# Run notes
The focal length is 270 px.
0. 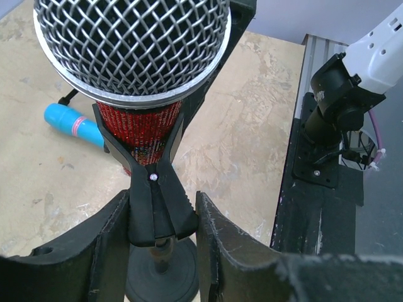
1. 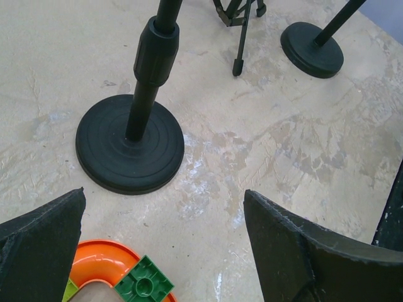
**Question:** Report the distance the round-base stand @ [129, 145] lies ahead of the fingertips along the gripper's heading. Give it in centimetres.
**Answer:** 10.1 cm.

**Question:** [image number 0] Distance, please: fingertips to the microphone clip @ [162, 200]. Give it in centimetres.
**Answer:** 2.0 cm.

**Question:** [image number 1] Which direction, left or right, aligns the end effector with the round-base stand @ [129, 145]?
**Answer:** Left.

